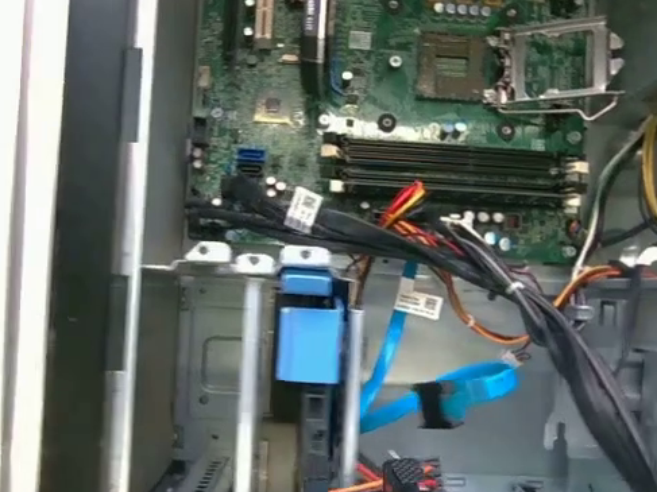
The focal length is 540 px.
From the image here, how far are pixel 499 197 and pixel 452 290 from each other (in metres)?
0.07

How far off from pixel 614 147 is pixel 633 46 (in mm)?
65

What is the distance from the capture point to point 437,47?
340mm

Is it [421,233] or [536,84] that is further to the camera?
[536,84]

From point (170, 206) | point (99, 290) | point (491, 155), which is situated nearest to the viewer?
point (99, 290)

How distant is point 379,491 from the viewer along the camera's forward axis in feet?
0.61

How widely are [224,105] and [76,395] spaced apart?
215mm

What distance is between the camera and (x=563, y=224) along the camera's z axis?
0.34 m

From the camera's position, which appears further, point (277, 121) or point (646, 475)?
point (277, 121)

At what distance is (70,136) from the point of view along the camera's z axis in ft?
0.56

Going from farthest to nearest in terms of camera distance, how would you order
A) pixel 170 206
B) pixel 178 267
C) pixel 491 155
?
pixel 491 155, pixel 170 206, pixel 178 267

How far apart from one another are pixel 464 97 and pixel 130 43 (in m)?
0.22

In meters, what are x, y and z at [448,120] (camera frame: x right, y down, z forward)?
(0.075, -0.078, 0.338)

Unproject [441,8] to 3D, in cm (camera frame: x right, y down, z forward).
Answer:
(7.0, -14.6, 33.7)

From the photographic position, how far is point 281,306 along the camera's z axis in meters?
0.19

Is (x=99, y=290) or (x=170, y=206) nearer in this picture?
(x=99, y=290)

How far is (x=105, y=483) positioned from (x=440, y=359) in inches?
8.90

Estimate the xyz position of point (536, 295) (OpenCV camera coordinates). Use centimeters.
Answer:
(10.5, 2.5, 27.0)

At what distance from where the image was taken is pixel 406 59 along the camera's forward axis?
0.34 meters

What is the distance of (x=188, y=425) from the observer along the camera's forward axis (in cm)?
33.0

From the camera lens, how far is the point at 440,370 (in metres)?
0.34

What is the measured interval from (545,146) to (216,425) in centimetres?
27.1

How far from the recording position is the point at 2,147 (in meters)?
0.34
